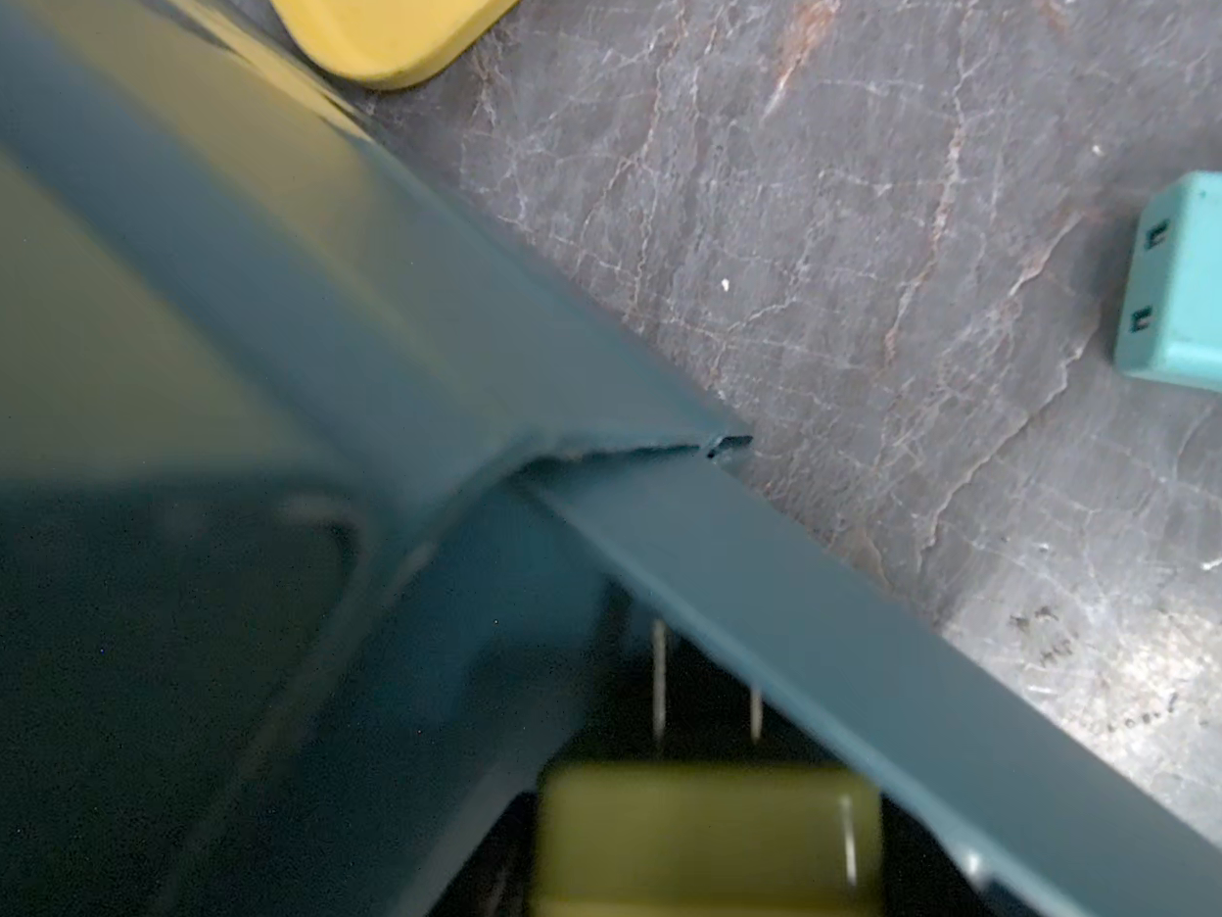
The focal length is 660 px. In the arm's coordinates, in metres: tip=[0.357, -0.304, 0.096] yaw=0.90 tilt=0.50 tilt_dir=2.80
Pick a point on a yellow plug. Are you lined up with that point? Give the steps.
Yellow plug: pixel (706, 860)
Where the gripper would land: (705, 818)
Error right in the picture ≈ 0.004 m
Error up in the picture ≈ 0.006 m (as if seen from straight overhead; perspective puts the point's pixel below the landing spot)
Picture right, in the arm's axes = (cos(yaw), sin(yaw)) = (cos(0.90), sin(0.90)) = (0.622, 0.783)
Picture up, in the arm's axes = (-sin(yaw), cos(yaw)) = (-0.783, 0.622)
Move = error right × picture right + error up × picture up = 0.004 × (0.622, 0.783) + 0.006 × (-0.783, 0.622) = (-0.002, 0.007) m
New position = tip + move = (0.357, -0.304) + (-0.002, 0.007) = (0.355, -0.297) m
Length of the move = √((-0.002)² + 0.007²) = 0.007 m
Lined up (within 0.02 m)? 0.007 < 0.02, so yes
